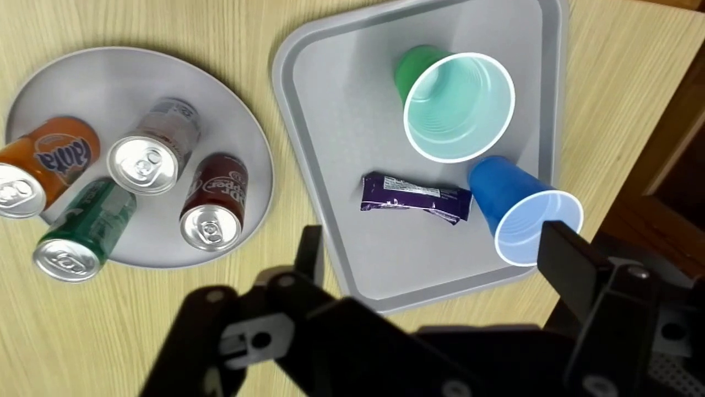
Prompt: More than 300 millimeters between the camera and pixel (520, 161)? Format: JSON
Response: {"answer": true}

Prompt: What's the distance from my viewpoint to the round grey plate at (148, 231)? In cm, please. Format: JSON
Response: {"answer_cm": 48}

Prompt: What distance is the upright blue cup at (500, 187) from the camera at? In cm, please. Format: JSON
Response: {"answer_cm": 44}

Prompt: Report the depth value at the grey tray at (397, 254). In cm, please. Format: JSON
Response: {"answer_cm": 55}

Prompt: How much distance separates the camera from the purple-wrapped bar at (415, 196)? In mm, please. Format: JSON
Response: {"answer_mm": 472}

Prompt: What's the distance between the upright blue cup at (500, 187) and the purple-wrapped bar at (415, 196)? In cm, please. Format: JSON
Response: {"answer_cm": 10}

